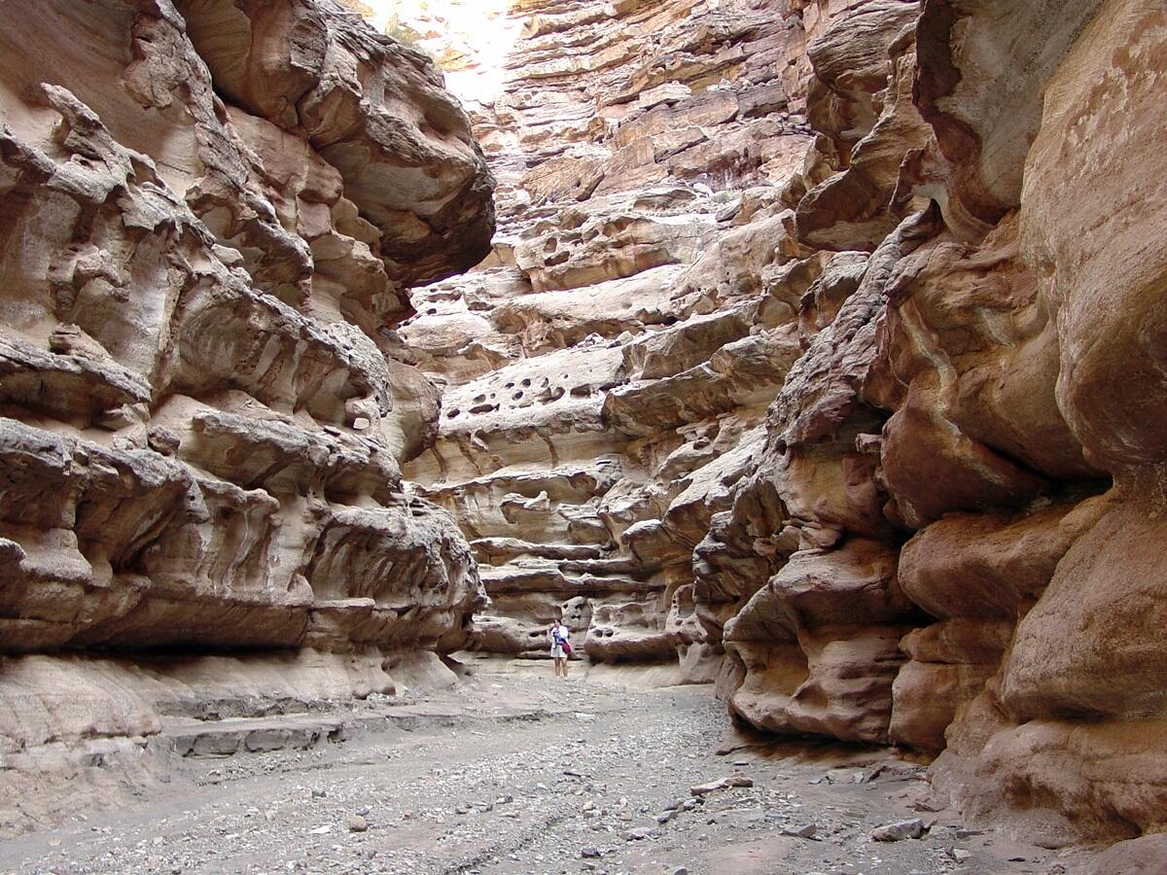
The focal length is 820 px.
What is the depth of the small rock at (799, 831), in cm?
583.2
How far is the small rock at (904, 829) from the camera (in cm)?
549.2
